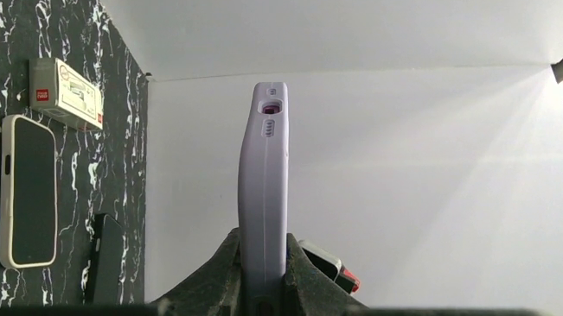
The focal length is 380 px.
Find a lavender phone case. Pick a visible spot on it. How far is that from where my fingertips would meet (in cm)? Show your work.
Where the fingertips would meet: pixel (263, 240), depth ≈ 14.9 cm
Lavender phone case: pixel (263, 201), depth ≈ 9.7 cm
Forward = object depth - fingertip depth = 9.7 - 14.9 = -5.2 cm
Right of the fingertips ≈ 0.1 cm
Down from the fingertips ≈ -1.6 cm
Straight-line distance = √(forward² + right² + down²) = √((-5.2)² + 0.1² + (-1.6)²) = 5.4 cm
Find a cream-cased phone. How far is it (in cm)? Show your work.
Position in the image: (28, 191)
Edges: (27, 267), (30, 118)
Size in pixels = √((30 - 27)² + (267 - 118)²) = 149 px
Physical size ≈ 15.3 cm
Distance = focal length · physical size / size in pixels = 380 · 15.3 / 149 = 39.0 cm
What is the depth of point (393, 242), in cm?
78.1
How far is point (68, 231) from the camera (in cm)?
46.6
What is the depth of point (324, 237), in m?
0.788
